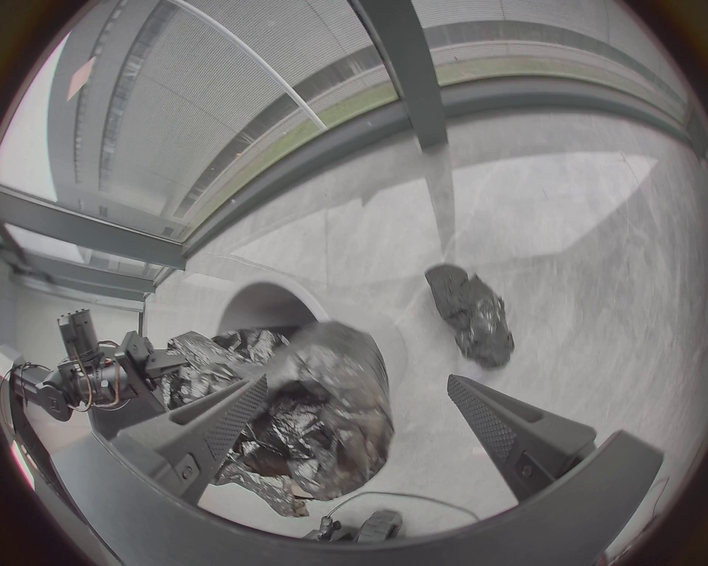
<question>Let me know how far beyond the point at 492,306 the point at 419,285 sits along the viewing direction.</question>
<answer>0.121 m</answer>
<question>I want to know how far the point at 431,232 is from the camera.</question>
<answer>0.340 m</answer>
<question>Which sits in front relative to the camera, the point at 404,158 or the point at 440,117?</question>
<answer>The point at 440,117</answer>
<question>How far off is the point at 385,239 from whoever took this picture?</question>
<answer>0.382 m</answer>
